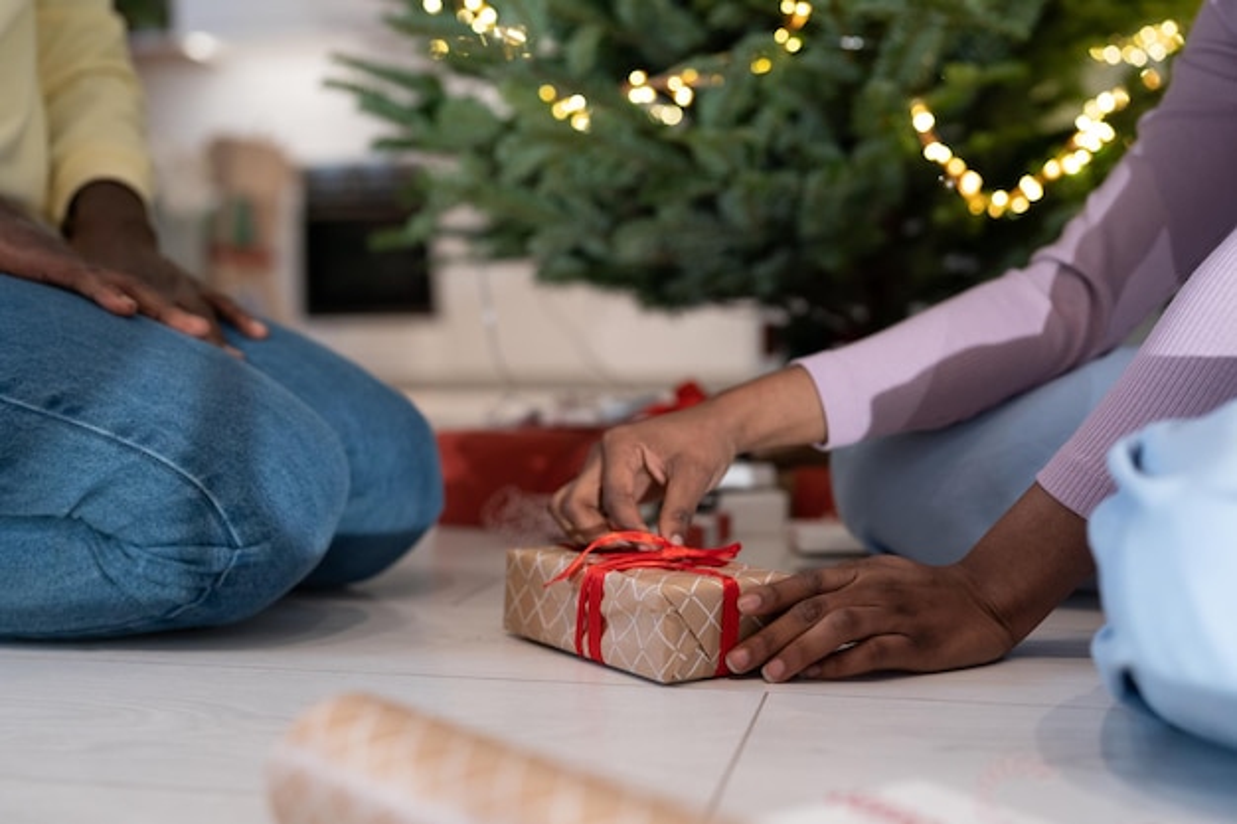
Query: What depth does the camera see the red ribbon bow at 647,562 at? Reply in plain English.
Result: From the lens, the red ribbon bow at 647,562 is about 146.2 cm away.
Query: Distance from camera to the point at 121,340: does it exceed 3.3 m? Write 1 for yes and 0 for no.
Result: 0
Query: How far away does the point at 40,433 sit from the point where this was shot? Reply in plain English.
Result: The point at 40,433 appears at a camera distance of 145.8 cm.
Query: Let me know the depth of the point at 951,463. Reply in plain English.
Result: The point at 951,463 is at a depth of 177.0 cm.
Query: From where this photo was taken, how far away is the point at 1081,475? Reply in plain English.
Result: The point at 1081,475 lies at roughly 137.1 cm from the camera.
